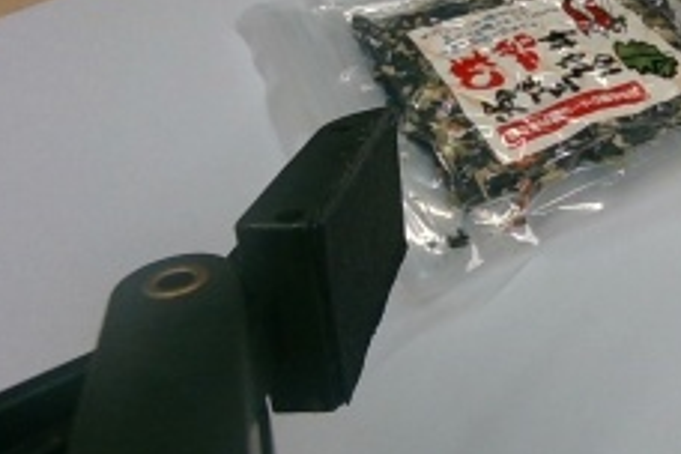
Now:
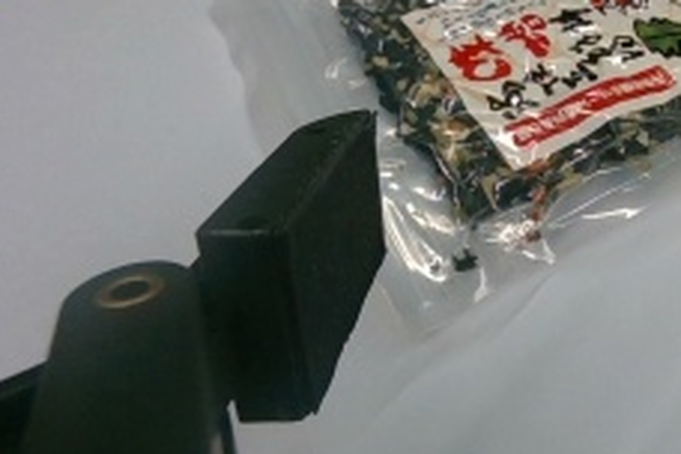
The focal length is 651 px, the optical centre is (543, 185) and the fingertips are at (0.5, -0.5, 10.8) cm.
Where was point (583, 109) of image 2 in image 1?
[566, 115]
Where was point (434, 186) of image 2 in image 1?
[433, 176]
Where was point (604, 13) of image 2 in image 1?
[588, 35]
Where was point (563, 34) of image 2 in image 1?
[550, 51]
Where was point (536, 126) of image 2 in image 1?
[524, 129]
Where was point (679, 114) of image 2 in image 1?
[651, 122]
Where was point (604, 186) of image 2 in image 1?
[582, 181]
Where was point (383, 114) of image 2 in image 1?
[398, 114]
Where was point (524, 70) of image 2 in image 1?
[515, 81]
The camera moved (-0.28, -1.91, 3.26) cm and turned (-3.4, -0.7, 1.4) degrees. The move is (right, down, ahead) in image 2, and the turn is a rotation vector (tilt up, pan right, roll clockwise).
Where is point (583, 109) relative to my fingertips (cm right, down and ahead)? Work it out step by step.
Match in image 1: (566, 115)
Lens distortion: small
With the camera's turn undone = (566, 115) rotated by (3.4, 0.7, -1.4) degrees = (572, 75)
Shift in y = 75 - 109 = -34 px
Pixels from centre = 75 - 185 = -110 px
Depth = (focal length × move down - pixels from centre × move ahead) / shift = (651 × (-1.91) - (-110) × 3.26) / (-34) = (-1243.41 - (-358.6)) / (-34) = -884.81 / (-34) = 26.0 cm
Right of the camera = (x - centre x) × depth / focal length = (583 - 543) × 26.0 / 651 = 1.6 cm
Down from the camera = (y - centre y) × depth / focal length = (109 - 185) × 26.0 / 651 = -3.0 cm
Offset = (right, down, depth) - fingertips = (1.6, -3.0, 26.0) - (0.5, -0.5, 10.8) = (1.1, -2.5, 15.2) cm
Between the fingers? no
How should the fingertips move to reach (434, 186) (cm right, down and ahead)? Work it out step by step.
Match in image 1: (433, 176)
Lens distortion: small
With the camera's turn undone = (433, 176) rotated by (3.4, 0.7, -1.4) degrees = (440, 140)
Shift in y = 140 - 186 = -46 px
Pixels from centre = 140 - 185 = -45 px
Depth = (focal length × move down - pixels from centre × move ahead) / shift = (651 × (-1.91) - (-45) × 3.26) / (-46) = (-1243.41 - (-146.7)) / (-46) = -1096.71 / (-46) = 23.8 cm
Right of the camera = (x - centre x) × depth / focal length = (434 - 543) × 23.8 / 651 = -4.0 cm
Down from the camera = (y - centre y) × depth / focal length = (186 - 185) × 23.8 / 651 = 0.0 cm
Offset = (right, down, depth) - fingertips = (-4.0, 0.0, 23.8) - (0.5, -0.5, 10.8) = (-4.5, 0.5, 13.0) cm
Between the fingers? no
